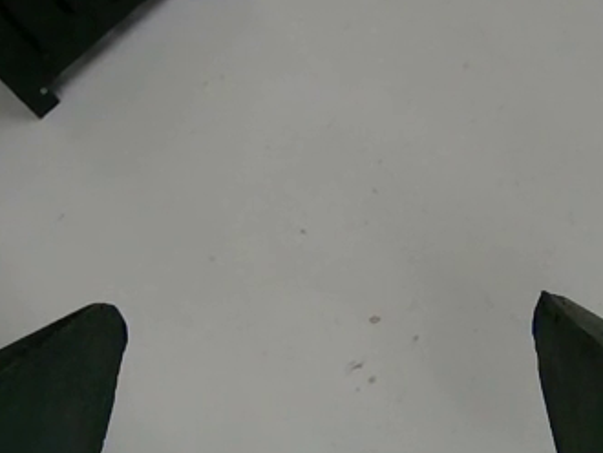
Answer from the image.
<question>Estimate how far pixel (441, 324) lies from pixel (486, 289) in the physical scene.</question>
<answer>3.1cm.</answer>
<question>Please verify whether the lens is less than 19cm from pixel (486, 289). Answer yes or no.</question>
<answer>No.</answer>
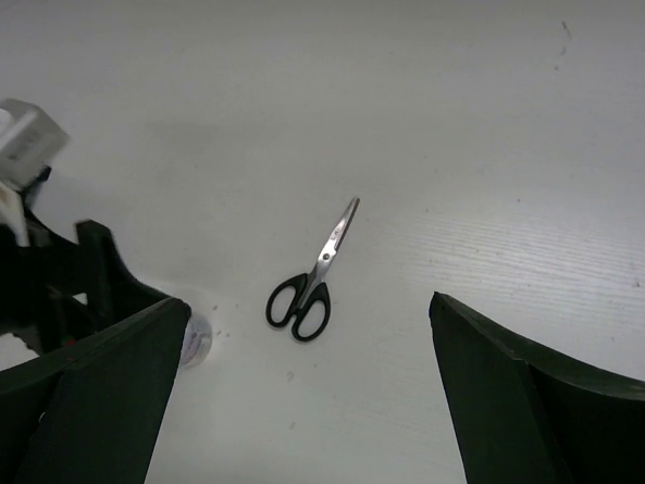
<question>Estimate how far pixel (280, 453) lies from pixel (610, 270) in the physical scene.</question>
<answer>34.4cm.</answer>
<question>Please verify whether the lens is less than 30cm from pixel (456, 191). Answer yes or no.</question>
<answer>No.</answer>
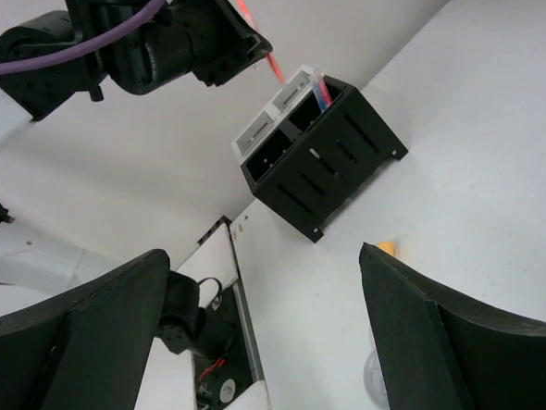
<question>Estimate how far pixel (396, 148) lies from pixel (248, 62) in the physical scene.</question>
<answer>24.3cm.</answer>
<question>Please verify whether the lens is less than 80cm from pixel (83, 274). Answer yes or no.</question>
<answer>Yes.</answer>
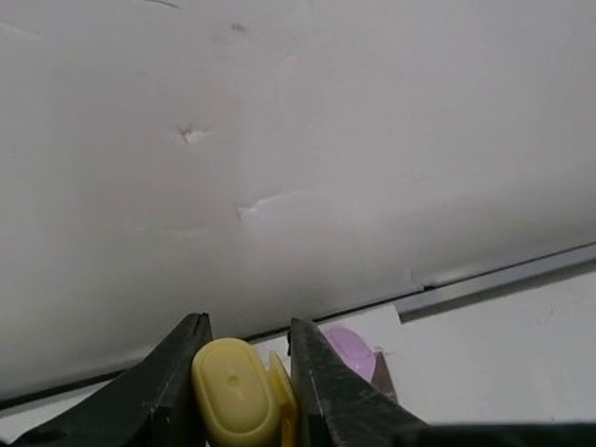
<question>Estimate how far pixel (295, 81) lies from pixel (502, 349) in the physical scene.</question>
<answer>21.0cm.</answer>
<question>Please verify whether the lens is less than 26cm from pixel (585, 285). Answer yes or no.</question>
<answer>No.</answer>
